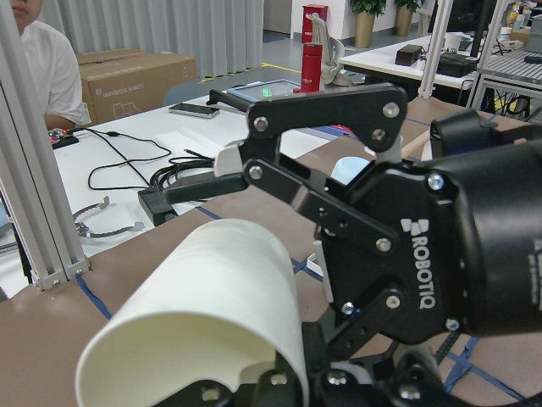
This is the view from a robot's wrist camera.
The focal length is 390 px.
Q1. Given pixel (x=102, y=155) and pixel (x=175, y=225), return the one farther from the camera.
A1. pixel (x=102, y=155)

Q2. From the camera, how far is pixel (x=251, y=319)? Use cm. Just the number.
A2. 11.3

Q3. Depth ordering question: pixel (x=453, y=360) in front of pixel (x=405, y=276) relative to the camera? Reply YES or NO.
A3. NO

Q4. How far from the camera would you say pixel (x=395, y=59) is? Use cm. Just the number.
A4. 210.7

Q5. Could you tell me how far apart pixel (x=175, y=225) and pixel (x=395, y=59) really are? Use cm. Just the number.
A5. 184.8

